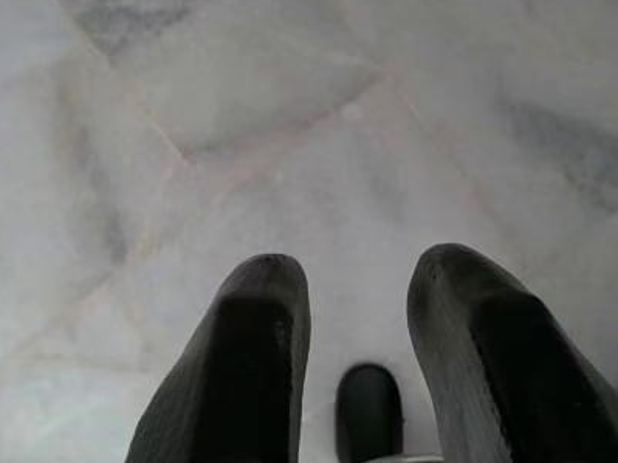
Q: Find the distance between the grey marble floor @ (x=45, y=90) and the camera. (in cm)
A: That's 74.8 cm.
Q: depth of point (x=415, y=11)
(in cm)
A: Maybe 74.1 cm.
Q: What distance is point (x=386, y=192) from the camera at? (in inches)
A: About 28.0 in from the camera.
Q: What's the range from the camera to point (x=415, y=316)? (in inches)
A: Its depth is about 3.9 in.
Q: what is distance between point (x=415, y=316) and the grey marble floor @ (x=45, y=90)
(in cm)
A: Approximately 74.8 cm.
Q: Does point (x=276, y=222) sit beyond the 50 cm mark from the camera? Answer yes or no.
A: yes
